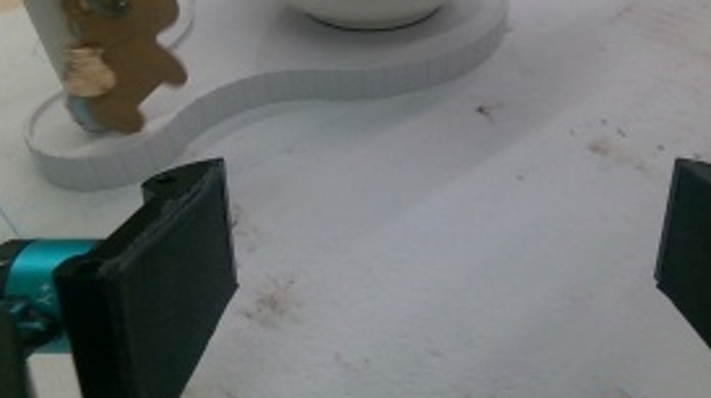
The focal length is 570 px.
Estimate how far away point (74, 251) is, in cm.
7.5
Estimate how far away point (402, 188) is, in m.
0.21
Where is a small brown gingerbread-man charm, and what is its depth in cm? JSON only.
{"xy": [121, 63], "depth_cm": 19.8}
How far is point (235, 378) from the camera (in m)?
0.15
